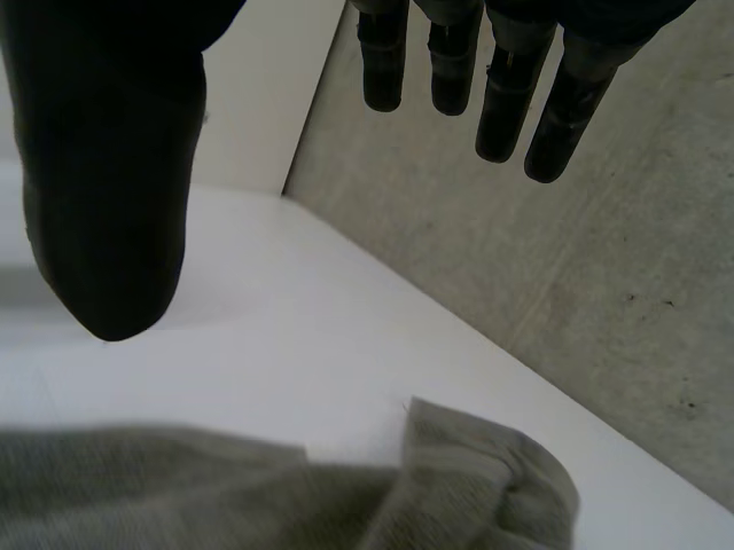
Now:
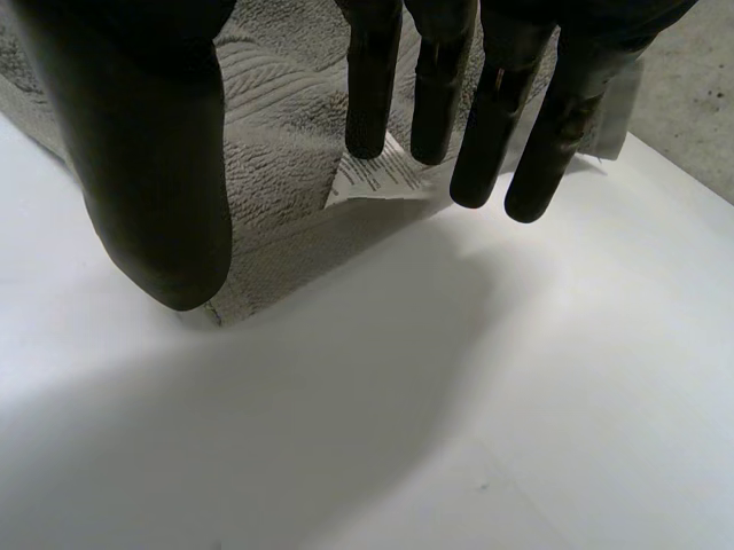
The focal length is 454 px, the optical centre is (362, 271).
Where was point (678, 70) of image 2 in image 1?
[646, 377]
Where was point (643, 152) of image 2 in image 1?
[635, 466]
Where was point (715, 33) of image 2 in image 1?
[669, 351]
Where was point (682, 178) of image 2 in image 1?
[680, 494]
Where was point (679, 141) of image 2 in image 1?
[665, 443]
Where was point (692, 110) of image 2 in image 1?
[669, 415]
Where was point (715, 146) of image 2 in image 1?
[701, 452]
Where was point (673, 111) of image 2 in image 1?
[652, 414]
